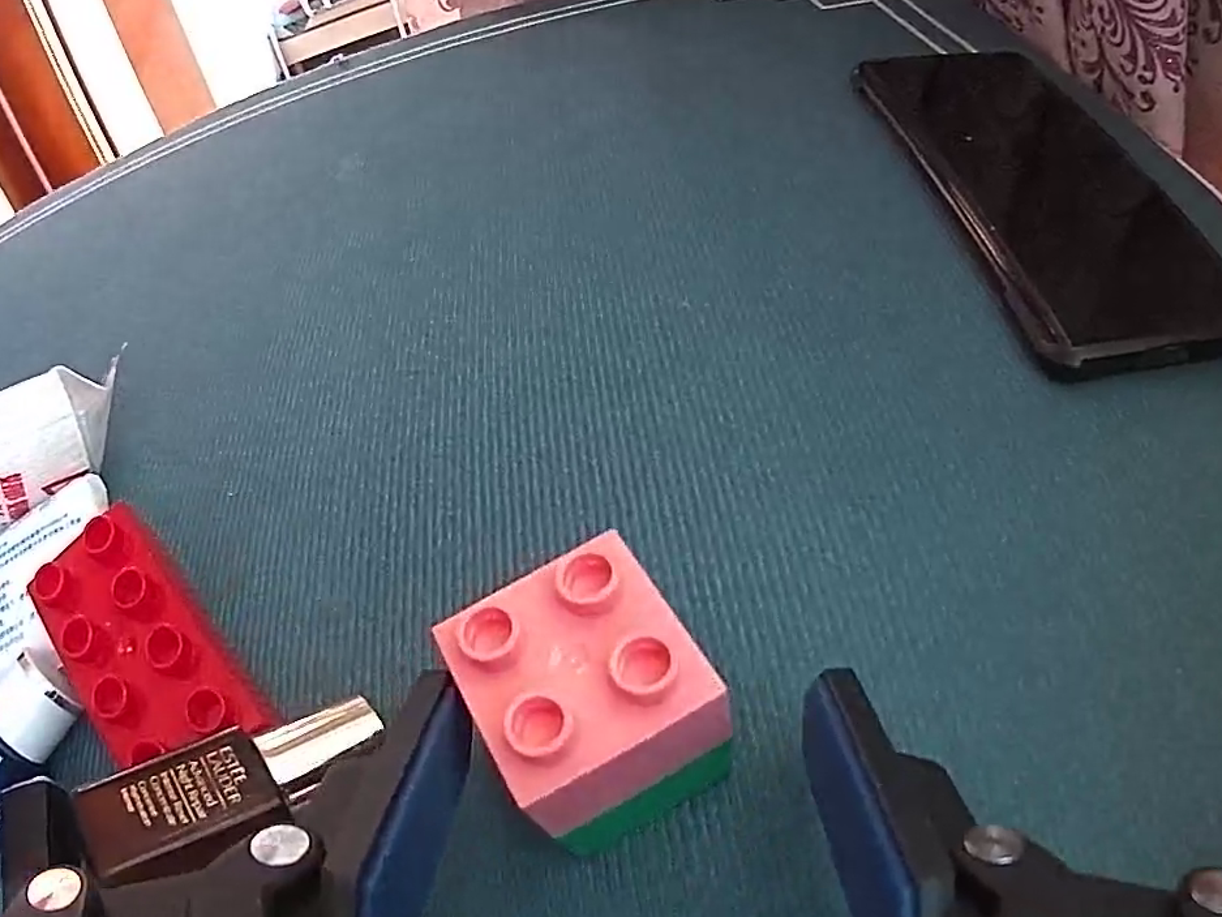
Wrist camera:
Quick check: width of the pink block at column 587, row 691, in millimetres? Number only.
32
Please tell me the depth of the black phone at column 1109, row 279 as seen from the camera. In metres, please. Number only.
0.179
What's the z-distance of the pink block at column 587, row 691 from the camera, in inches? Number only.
4.3
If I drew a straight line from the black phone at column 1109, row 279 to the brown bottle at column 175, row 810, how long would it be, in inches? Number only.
9.3
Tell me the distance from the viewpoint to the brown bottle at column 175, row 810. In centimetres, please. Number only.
10.6
